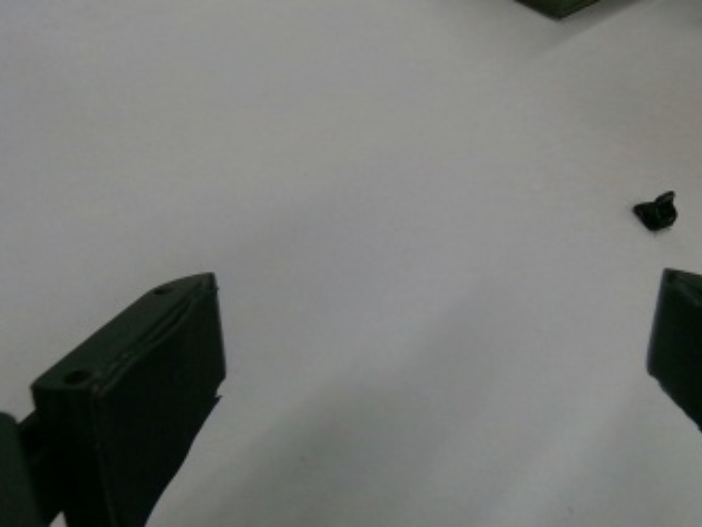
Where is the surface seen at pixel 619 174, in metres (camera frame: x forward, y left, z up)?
(0.205, -0.121, 0.040)

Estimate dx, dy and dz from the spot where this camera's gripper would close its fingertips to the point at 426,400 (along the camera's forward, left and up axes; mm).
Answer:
(28, -5, -33)

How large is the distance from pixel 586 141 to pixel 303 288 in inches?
6.07

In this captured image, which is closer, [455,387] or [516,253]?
[455,387]

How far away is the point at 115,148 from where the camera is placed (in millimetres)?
207

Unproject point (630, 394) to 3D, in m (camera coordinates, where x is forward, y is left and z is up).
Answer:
(0.142, -0.087, -0.041)

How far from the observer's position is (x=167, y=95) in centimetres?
23.1

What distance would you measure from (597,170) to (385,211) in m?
0.10

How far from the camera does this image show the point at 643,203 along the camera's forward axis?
0.19 metres

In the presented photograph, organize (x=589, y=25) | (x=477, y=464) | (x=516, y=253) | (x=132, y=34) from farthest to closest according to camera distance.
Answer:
(x=589, y=25), (x=132, y=34), (x=516, y=253), (x=477, y=464)

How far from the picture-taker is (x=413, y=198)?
19.2cm

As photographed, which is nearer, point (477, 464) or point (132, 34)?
point (477, 464)

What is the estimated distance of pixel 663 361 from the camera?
0.09 metres

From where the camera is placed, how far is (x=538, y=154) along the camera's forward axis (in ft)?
0.69

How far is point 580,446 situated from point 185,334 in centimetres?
11.5

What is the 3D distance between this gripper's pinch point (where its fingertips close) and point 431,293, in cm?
5.3

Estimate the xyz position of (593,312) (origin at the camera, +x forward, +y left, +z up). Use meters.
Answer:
(0.160, -0.085, -0.017)

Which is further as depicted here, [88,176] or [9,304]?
[88,176]

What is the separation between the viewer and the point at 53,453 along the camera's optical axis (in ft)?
0.20

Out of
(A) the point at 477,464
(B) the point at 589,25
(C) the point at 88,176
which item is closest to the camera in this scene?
(A) the point at 477,464

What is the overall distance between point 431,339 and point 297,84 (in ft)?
0.50

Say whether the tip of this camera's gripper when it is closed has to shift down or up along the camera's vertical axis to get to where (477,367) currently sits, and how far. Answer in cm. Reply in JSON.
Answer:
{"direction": "down", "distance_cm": 2.5}

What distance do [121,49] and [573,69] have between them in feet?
0.80

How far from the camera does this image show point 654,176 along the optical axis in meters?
0.20

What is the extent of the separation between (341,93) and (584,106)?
125 mm

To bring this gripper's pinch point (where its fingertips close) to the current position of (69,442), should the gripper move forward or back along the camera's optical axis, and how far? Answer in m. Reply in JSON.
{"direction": "back", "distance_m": 0.052}

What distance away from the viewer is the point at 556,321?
0.518ft
